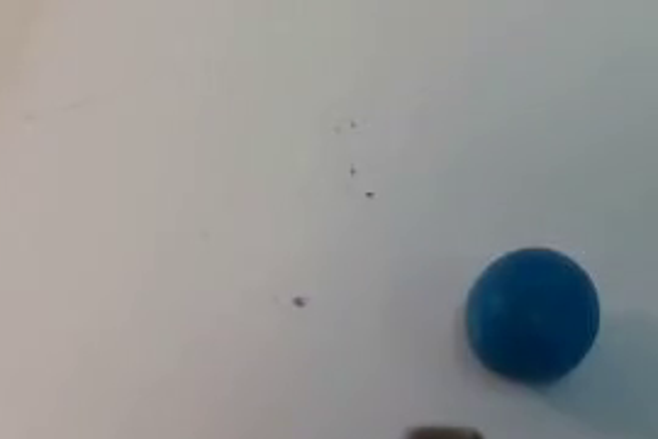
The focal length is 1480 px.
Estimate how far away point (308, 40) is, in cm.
56.4
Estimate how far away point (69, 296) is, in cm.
48.8
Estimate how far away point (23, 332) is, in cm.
47.8
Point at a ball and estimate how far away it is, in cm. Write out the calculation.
Location: (532, 308)
Endpoints: (466, 317), (598, 317)
Size in the image = 598 - 466 = 132 px
Real size ≈ 4.2 cm
Depth = focal length * real size / size in the image = 1480 * 4.2 / 132 = 47.1 cm
